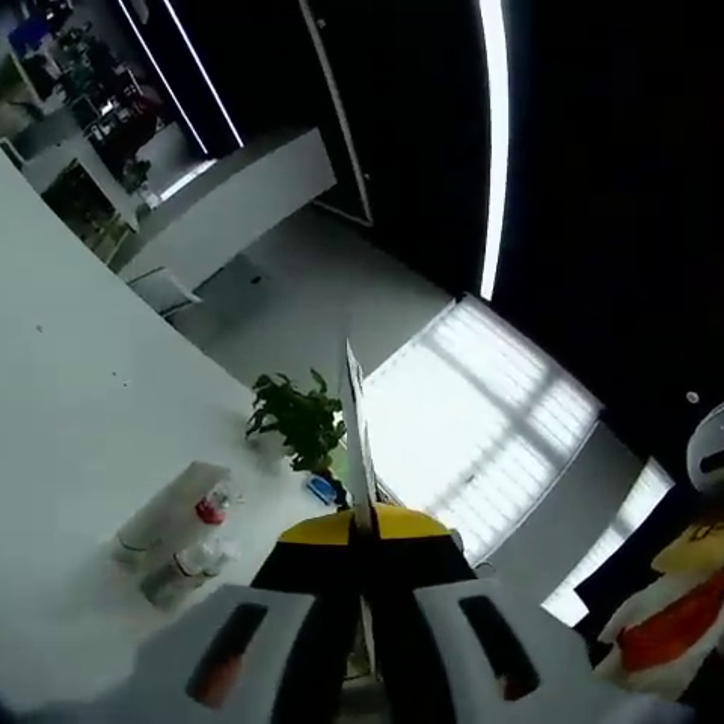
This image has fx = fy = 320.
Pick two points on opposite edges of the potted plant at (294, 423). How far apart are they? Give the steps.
Physical span ≈ 33.1 cm
Edge pixels: (289, 378), (301, 470)
Span in pixels = sqrt((301 - 289)^2 + (470 - 378)^2) = 93 px
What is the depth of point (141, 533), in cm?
23.9
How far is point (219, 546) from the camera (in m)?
0.268
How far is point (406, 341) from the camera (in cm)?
283.9
